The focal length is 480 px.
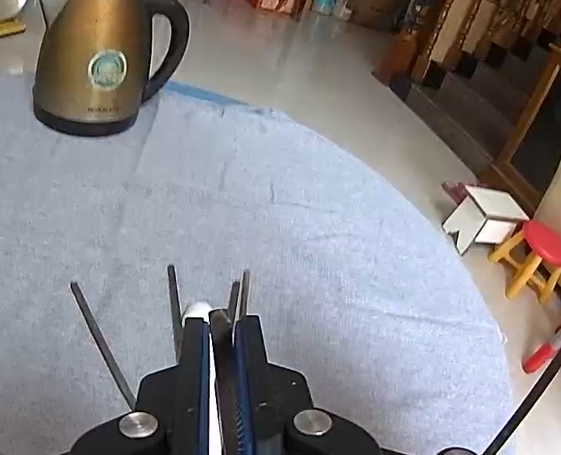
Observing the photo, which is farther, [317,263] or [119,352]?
[317,263]

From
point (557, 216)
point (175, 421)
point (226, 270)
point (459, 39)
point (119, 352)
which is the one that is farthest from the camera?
point (459, 39)

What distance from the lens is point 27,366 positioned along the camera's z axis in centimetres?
35.6

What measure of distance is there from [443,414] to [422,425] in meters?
0.034

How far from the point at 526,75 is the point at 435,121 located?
90.0 cm

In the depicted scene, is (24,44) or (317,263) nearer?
(317,263)

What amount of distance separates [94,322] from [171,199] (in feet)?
0.724

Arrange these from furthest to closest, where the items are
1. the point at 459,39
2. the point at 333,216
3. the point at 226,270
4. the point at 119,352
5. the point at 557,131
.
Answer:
the point at 459,39 > the point at 557,131 > the point at 333,216 > the point at 226,270 > the point at 119,352

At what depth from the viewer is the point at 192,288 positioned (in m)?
0.495

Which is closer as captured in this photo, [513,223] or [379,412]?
[379,412]

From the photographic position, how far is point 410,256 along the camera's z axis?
67.8 centimetres

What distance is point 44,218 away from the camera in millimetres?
493

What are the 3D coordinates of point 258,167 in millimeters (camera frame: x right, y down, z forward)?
(-33, -90, 725)

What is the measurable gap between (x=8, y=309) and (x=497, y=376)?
559mm

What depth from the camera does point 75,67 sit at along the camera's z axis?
0.574 m

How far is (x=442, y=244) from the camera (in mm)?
736

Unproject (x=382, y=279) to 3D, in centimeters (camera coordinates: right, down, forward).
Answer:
(13.4, 6.7, 61.3)

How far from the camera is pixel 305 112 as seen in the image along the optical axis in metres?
2.510

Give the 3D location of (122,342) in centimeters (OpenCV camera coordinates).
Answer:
(-14.2, 10.6, 41.3)

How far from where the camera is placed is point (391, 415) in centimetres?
45.0

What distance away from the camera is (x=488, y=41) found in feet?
10.811

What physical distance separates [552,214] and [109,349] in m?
2.029

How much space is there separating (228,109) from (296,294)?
17.25 inches
